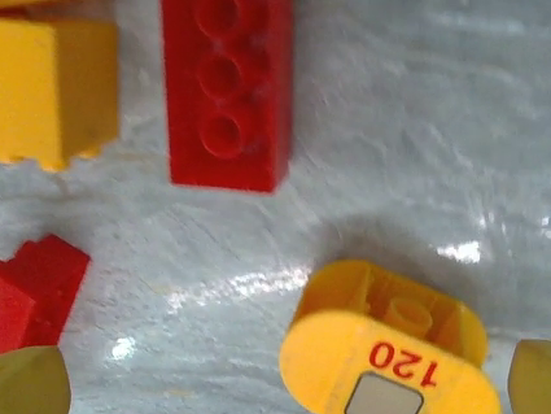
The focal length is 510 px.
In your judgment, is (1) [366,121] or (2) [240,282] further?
(2) [240,282]

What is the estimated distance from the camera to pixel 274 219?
6.68 inches

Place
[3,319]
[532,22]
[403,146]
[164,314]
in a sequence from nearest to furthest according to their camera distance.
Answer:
[532,22], [403,146], [3,319], [164,314]

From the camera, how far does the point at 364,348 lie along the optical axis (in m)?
0.141

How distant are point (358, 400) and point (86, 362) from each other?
0.123 metres

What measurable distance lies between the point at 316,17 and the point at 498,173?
0.228 feet

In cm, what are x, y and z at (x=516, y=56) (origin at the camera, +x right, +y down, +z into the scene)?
(6.5, -4.1, 13.3)

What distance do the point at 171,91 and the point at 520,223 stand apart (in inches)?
4.28

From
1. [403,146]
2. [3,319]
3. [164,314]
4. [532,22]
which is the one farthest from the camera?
[164,314]

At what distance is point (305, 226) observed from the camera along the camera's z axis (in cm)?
16.8

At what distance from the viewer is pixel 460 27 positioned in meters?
0.134

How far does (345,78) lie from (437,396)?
93 mm

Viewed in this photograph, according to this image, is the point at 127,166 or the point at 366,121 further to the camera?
the point at 127,166

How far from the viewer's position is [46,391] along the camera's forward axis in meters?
0.089

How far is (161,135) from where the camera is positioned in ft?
0.555

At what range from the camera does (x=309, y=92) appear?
151 millimetres

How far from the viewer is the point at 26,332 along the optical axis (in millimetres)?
174

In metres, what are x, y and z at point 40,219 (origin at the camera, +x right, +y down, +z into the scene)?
(-0.090, 0.005, 0.195)

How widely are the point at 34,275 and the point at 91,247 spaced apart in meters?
0.024

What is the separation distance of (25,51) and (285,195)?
86 millimetres

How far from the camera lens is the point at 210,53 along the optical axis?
13.5 cm

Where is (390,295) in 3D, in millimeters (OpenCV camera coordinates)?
(36, 27, 160)

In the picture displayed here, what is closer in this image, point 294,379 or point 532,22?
point 532,22
